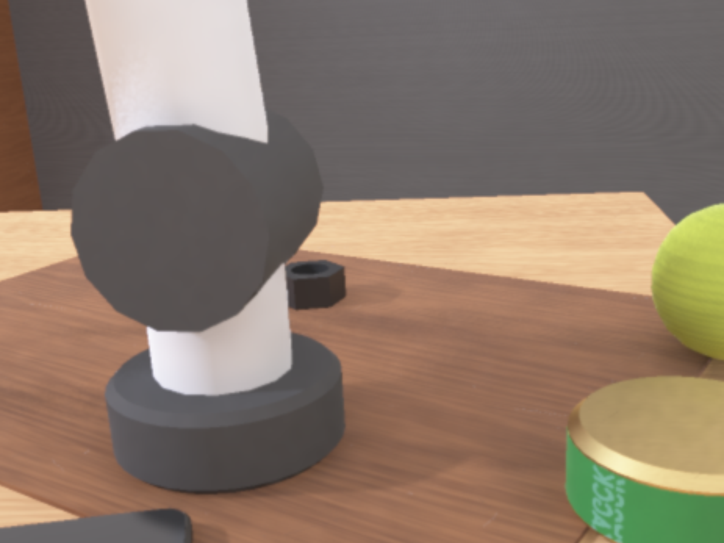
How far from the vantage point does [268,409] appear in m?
0.348

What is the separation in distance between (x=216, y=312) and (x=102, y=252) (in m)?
0.048

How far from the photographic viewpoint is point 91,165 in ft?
1.073

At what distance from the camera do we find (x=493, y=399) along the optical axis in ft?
1.393

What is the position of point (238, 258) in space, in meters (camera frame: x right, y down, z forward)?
(-0.045, -0.004, 0.327)

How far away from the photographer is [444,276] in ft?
2.017

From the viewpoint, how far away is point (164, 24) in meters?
0.321

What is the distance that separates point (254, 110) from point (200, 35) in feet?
0.117

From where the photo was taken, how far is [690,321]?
17.07 inches

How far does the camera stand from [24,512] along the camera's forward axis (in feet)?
1.157

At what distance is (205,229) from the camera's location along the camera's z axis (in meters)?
0.326

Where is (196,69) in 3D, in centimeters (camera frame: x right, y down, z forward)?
(-6.0, -7.2, 32.7)

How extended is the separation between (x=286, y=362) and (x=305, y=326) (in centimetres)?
15.5

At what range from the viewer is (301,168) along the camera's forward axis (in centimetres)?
37.4

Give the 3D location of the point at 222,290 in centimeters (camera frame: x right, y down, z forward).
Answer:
(-5.1, 0.7, 33.2)
